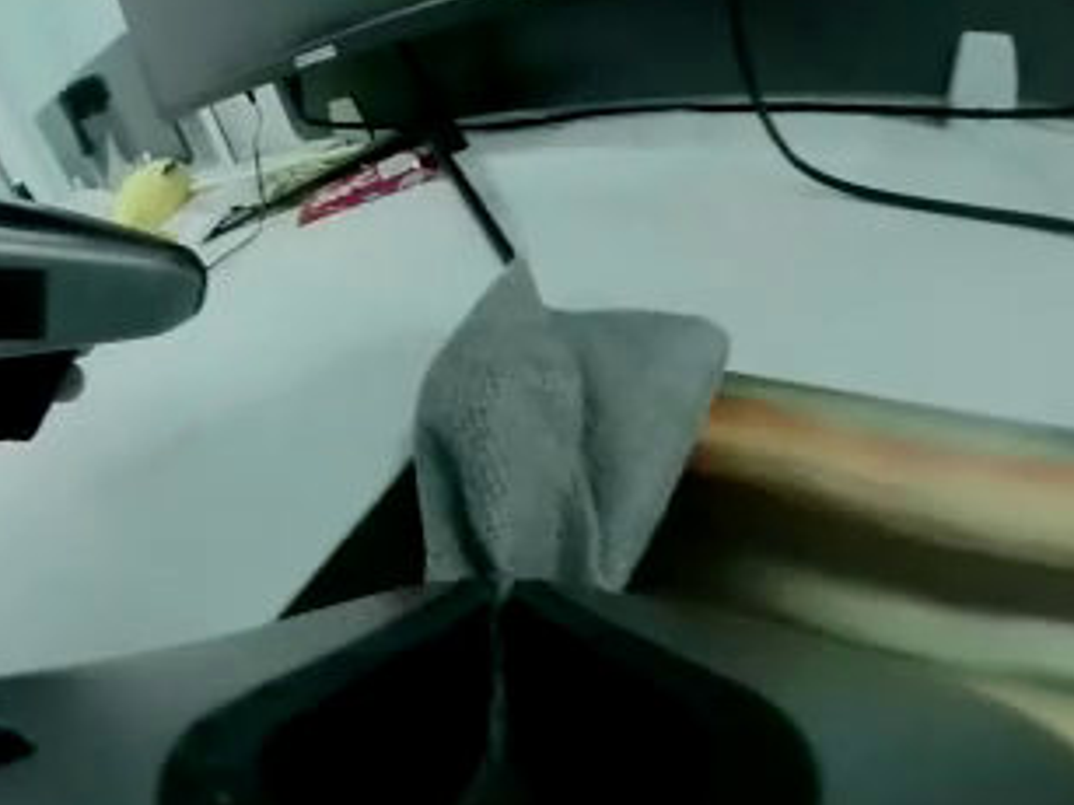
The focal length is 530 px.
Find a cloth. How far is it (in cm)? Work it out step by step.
Location: (557, 421)
Endpoints: (419, 404), (676, 486)
Apparent span = √((676 - 419)² + (486 - 404)²) = 270 px
Physical span ≈ 7.4 cm
Distance from the camera = focal length · physical span / apparent span = 530 · 7.4 / 270 = 14.5 cm
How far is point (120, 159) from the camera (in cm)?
64.2
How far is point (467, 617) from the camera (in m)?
0.094
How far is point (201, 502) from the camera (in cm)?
18.3
